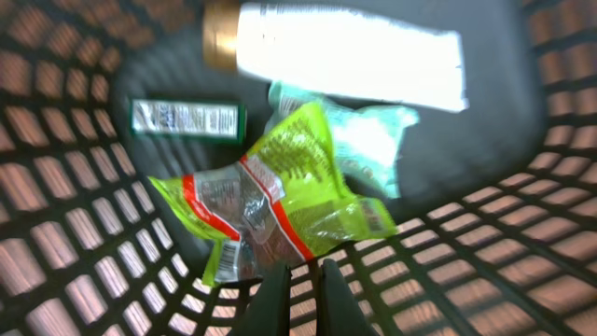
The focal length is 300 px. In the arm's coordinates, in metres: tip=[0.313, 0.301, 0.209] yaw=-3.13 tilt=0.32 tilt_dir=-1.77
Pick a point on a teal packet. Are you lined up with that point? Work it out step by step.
Teal packet: pixel (367, 129)
Spot straight below the gripper: (286, 185)
Gap right in the picture: about 0.066 m
Gap up in the picture: about 0.044 m
Picture right, in the arm's axes = (cos(yaw), sin(yaw)) = (cos(-3.13), sin(-3.13)) = (-1.000, -0.012)
Picture up, in the arm's axes = (-sin(yaw), cos(yaw)) = (0.012, -1.000)
Move = gap right * picture right + gap up * picture up = 0.066 * (-1.000, -0.012) + 0.044 * (0.012, -1.000) = (-0.065, -0.045) m
New position = tip + move = (0.313, 0.301) + (-0.065, -0.045) = (0.248, 0.256) m
Length of the move = sqrt((-0.065)^2 + (-0.045)^2) = 0.079 m
Lined up (within 0.02 m)? 0.079 >= 0.02, so no
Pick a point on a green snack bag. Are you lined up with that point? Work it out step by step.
Green snack bag: pixel (274, 205)
Spot straight below the gripper: (286, 185)
Gap right in the picture: about -0.009 m
Gap up in the picture: about -0.017 m
Picture right, in the arm's axes = (cos(yaw), sin(yaw)) = (cos(-3.13), sin(-3.13)) = (-1.000, -0.012)
Picture up, in the arm's axes = (-sin(yaw), cos(yaw)) = (0.012, -1.000)
Move = gap right * picture right + gap up * picture up = -0.009 * (-1.000, -0.012) + (-0.017) * (0.012, -1.000) = (0.009, 0.017) m
New position = tip + move = (0.313, 0.301) + (0.009, 0.017) = (0.322, 0.318) m
Length of the move = sqrt(0.009^2 + 0.017^2) = 0.019 m
Lined up (within 0.02 m)? 0.019 < 0.02, so yes
